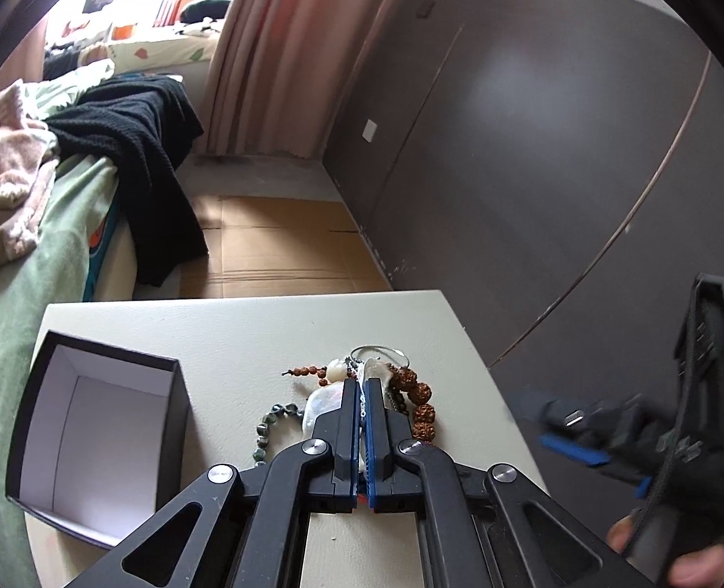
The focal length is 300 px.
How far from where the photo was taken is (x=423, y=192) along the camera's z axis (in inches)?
34.57

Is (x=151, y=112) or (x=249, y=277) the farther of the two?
(x=249, y=277)

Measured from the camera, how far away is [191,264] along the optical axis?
809 millimetres

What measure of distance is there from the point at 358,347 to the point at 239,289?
654 millimetres

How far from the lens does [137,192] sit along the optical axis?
18.06 inches

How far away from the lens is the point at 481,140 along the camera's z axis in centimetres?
66.5

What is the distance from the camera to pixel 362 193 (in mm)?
1202

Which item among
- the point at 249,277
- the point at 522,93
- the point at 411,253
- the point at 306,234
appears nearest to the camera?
the point at 522,93

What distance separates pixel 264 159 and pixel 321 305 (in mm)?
1410

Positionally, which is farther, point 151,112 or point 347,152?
point 347,152

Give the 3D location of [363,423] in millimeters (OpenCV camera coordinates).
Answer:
(0, 45, 98)

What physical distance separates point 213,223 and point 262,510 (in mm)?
1090

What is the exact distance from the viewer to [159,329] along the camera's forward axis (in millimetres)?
204

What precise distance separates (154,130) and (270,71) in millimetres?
808

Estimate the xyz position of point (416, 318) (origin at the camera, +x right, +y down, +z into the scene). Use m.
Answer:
(0.057, 0.026, 0.313)

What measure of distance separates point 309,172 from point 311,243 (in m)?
0.597

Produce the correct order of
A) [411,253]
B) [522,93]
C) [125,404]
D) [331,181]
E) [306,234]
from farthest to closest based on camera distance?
[331,181] → [306,234] → [411,253] → [522,93] → [125,404]

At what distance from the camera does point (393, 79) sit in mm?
966

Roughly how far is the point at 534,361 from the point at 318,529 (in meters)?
0.582

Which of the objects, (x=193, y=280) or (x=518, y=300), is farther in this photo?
(x=193, y=280)

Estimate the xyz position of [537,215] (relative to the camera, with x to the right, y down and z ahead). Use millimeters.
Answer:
(374, -172, 554)

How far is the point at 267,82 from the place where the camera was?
107.6 centimetres

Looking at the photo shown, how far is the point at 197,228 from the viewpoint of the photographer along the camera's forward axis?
0.744 m
